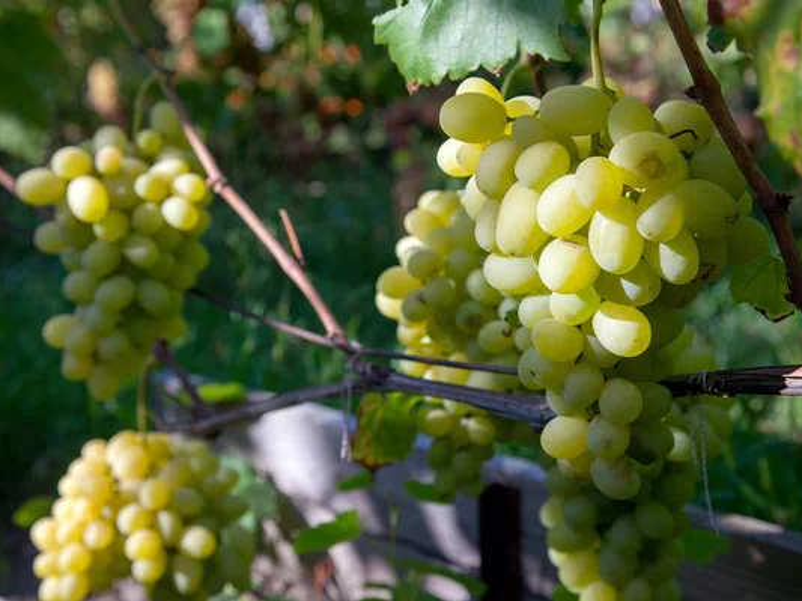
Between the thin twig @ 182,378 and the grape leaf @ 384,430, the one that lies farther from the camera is the thin twig.
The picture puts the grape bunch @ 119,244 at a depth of 0.728 meters.
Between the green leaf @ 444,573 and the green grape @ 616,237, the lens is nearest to the green grape.
